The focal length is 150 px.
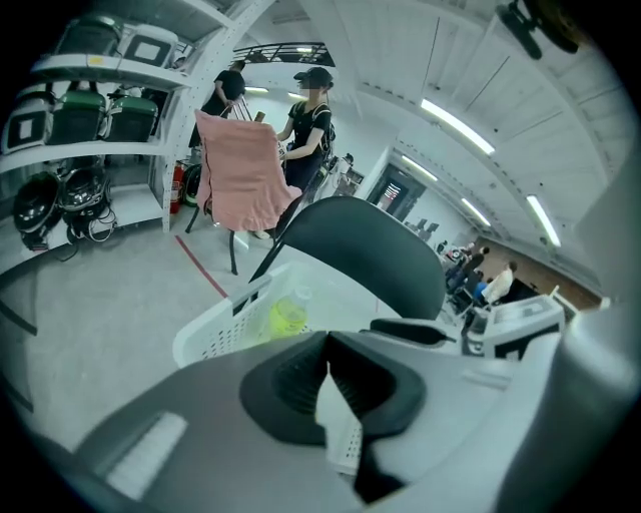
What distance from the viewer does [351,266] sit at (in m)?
0.348

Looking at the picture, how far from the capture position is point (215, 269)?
851mm

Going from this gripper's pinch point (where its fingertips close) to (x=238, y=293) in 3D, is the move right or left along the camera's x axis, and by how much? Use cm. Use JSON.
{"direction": "left", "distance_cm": 11.9}

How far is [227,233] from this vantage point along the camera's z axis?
117.9 centimetres

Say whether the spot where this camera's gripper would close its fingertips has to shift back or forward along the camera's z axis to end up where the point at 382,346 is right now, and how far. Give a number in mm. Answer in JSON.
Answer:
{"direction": "back", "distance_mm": 38}

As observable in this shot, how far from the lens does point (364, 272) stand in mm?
346

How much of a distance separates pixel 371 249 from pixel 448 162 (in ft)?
15.066

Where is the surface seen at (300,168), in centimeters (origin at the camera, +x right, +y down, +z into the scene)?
(-19.4, -69.7, 109.2)

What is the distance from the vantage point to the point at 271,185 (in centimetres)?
72.5

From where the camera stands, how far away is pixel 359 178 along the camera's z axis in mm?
3521

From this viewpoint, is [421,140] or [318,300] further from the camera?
[421,140]

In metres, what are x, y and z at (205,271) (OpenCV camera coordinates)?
(-0.748, 0.092, 0.798)

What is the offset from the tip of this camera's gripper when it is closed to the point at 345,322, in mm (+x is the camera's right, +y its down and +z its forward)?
(34, 88, 198)

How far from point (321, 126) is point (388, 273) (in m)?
1.106

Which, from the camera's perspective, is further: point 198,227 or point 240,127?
point 198,227

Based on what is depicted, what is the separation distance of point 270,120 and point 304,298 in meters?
5.424

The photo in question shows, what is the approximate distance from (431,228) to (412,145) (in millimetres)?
2499

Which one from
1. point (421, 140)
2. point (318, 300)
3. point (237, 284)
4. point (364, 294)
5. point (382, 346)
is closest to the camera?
point (382, 346)

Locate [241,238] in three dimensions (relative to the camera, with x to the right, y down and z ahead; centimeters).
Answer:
(-75.2, -15.8, 125.4)

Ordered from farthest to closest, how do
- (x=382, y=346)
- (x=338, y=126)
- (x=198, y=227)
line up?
(x=338, y=126)
(x=198, y=227)
(x=382, y=346)

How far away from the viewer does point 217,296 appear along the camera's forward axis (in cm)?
72.8

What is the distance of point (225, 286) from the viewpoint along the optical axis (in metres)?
0.801

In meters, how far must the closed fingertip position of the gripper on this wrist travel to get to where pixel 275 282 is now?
0.173

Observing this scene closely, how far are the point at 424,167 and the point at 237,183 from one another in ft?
15.893

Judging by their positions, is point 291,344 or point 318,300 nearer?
point 291,344

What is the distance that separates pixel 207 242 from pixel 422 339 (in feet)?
4.294

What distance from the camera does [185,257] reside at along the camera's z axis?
0.775 meters
